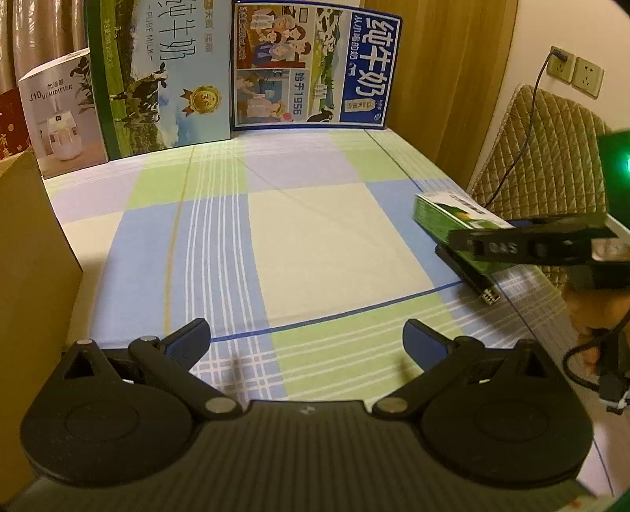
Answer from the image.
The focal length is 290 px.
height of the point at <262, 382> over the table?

About 0 millimeters

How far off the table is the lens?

About 184 millimeters

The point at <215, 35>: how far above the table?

About 169 millimeters

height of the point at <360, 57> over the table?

About 136 millimeters

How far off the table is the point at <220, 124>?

About 29 millimeters

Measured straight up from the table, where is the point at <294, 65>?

About 114 millimeters

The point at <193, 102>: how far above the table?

About 70 millimeters

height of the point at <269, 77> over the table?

About 92 millimeters

